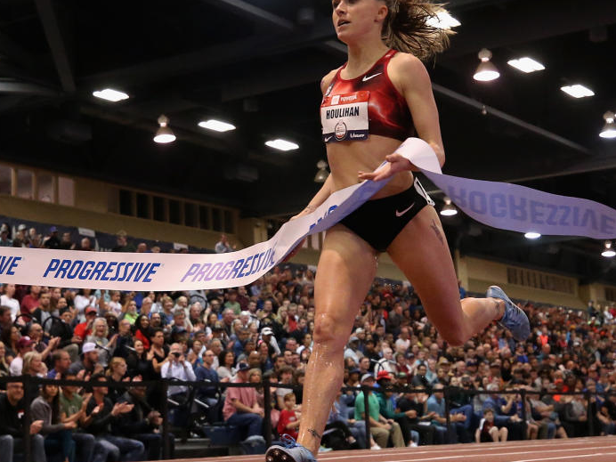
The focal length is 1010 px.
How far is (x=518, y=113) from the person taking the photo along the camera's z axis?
1954 centimetres

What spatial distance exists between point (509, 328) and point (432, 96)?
5.51 ft

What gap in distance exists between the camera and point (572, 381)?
783 inches

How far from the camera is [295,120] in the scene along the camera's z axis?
20344 millimetres

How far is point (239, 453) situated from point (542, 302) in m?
30.1

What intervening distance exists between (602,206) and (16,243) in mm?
13884

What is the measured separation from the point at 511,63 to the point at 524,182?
1035cm

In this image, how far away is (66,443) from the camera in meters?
10.3

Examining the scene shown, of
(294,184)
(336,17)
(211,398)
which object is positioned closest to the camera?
(336,17)

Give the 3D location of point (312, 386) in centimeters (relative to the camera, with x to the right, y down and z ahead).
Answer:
(2, 59, 386)

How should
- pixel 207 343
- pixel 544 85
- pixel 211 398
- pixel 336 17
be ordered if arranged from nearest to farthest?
pixel 336 17
pixel 211 398
pixel 207 343
pixel 544 85

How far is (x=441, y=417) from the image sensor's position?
1586cm

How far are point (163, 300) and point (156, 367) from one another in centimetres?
346

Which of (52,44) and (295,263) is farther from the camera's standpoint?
(295,263)

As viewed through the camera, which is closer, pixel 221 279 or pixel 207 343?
pixel 221 279

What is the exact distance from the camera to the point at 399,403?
15.4 m

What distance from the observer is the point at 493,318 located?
4.98 meters

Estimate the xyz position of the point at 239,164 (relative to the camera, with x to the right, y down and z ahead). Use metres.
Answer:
(-1.60, -1.57, 23.85)

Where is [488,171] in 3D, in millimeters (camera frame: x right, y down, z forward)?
(3886, -1286, 21724)

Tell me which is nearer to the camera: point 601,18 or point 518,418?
point 601,18

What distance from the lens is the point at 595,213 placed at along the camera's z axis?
15.0 ft

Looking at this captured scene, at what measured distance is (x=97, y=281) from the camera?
4.90 metres

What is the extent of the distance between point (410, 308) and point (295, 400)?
13.4 metres
